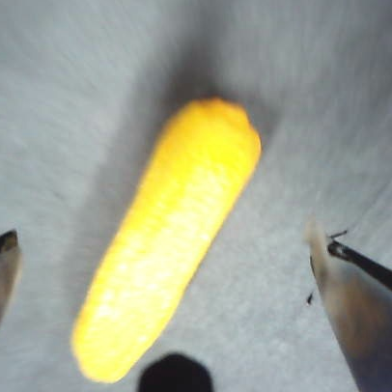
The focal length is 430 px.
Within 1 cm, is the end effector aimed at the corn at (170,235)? No.
